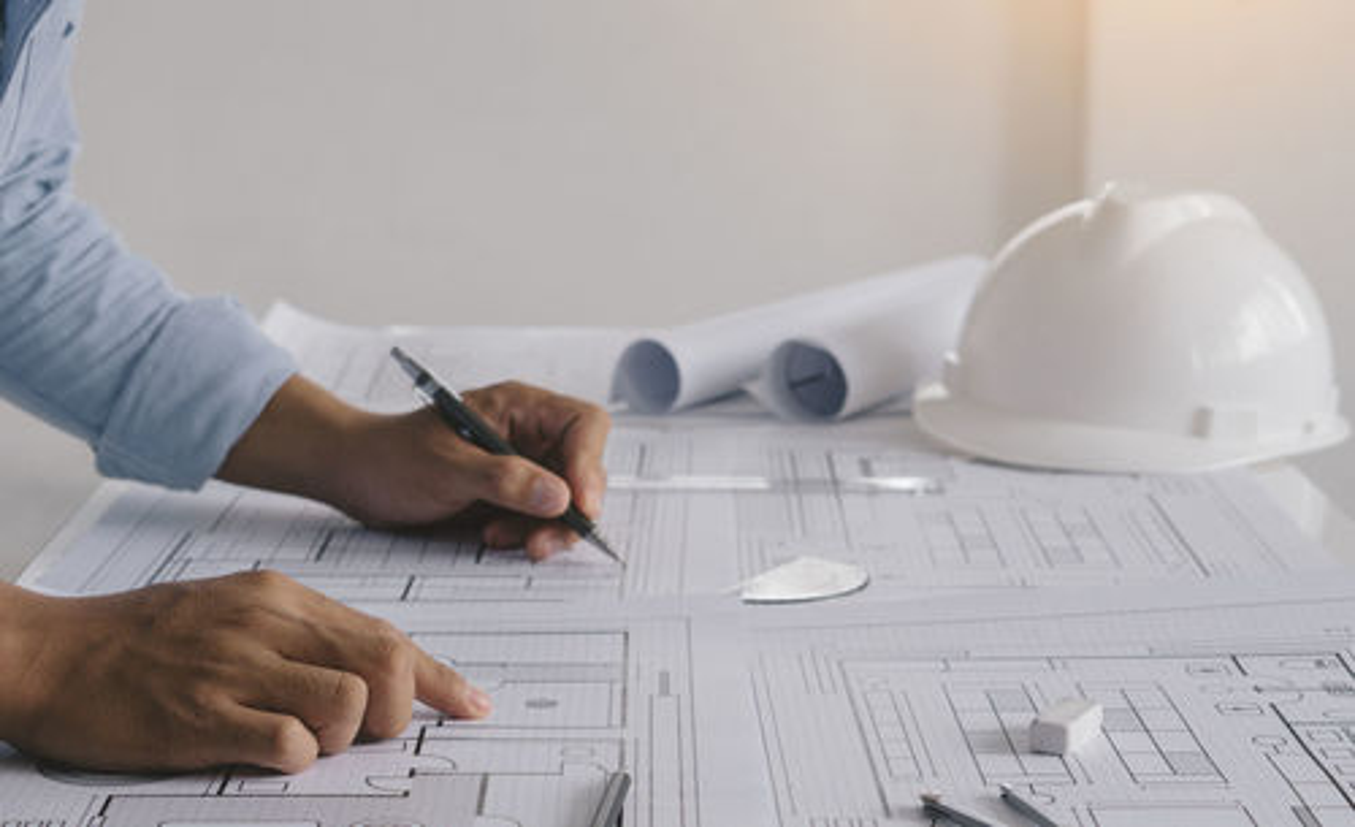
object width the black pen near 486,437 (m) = 0.01
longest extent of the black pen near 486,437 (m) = 0.14
